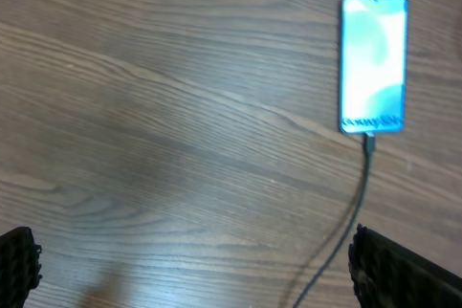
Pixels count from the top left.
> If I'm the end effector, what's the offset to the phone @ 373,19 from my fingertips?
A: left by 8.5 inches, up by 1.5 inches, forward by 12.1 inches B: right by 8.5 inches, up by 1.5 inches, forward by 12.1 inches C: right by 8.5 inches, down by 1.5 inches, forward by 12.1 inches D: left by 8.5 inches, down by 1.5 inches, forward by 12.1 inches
B
